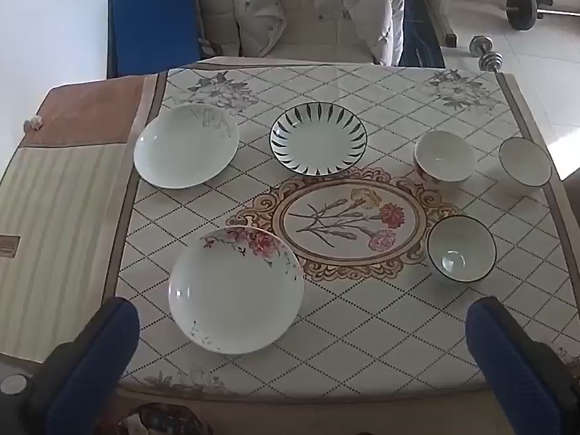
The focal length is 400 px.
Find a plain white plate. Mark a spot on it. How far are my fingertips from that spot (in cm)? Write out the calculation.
Where the fingertips would meet: at (300, 287), depth ~ 13.1 cm
Plain white plate: at (191, 142), depth ~ 78.4 cm
Forward = object depth - fingertip depth = 78.4 - 13.1 = 65.3 cm
Right of the fingertips ~ -22.3 cm
Down from the fingertips ~ -11.9 cm
Total distance = sqrt(forward**2 + right**2 + down**2) = sqrt(65.3**2 + (-22.3)**2 + (-11.9)**2) = 70.0 cm
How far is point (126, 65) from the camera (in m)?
1.235
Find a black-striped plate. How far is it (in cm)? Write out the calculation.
Pixel: (317, 138)
Edges: (270, 139), (367, 139)
Apparent size = 367 - 270 = 97 px
Real size ~ 18.8 cm
Depth = focal length * real size / apparent size = 400 * 18.8 / 97 = 77.5 cm
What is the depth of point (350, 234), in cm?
65.6
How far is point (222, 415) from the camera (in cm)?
105.3
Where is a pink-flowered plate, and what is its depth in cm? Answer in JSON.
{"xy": [234, 285], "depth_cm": 60.9}
